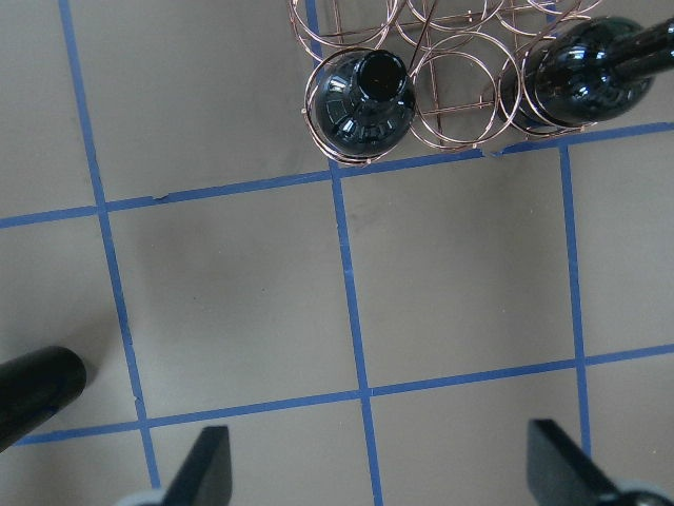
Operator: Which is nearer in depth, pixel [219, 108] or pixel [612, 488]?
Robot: pixel [612, 488]
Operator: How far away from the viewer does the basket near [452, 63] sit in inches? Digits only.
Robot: 19
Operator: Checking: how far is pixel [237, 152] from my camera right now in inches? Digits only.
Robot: 20
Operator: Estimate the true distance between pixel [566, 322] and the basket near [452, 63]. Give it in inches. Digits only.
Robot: 12
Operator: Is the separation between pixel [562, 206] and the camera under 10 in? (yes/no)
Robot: no
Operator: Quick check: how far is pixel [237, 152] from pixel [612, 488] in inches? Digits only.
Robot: 18
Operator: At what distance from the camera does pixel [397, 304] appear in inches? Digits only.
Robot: 21
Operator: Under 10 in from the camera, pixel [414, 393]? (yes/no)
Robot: no
